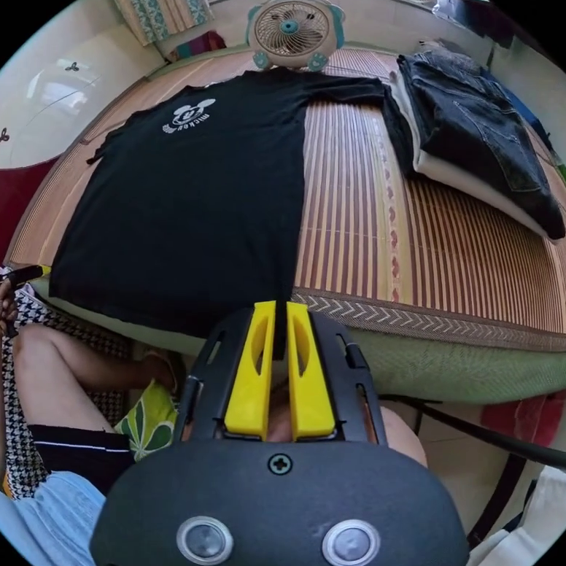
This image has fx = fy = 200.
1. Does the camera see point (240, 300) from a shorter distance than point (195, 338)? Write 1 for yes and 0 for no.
1
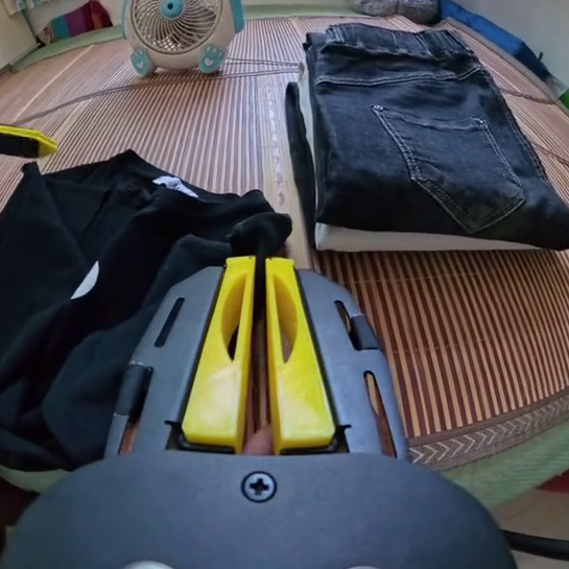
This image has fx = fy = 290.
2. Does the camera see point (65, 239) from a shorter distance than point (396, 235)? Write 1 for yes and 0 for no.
0
